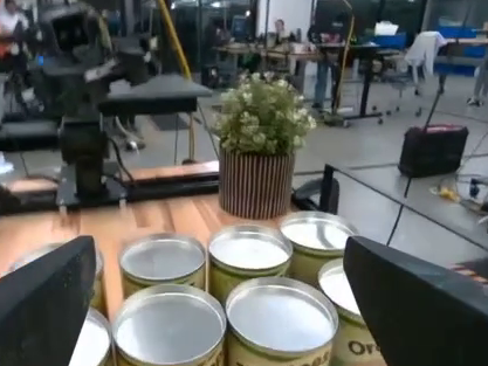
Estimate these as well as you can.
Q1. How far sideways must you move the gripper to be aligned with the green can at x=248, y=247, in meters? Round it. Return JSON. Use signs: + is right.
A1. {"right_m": 0.04}

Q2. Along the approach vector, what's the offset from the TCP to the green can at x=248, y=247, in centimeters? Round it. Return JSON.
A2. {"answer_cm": 17}

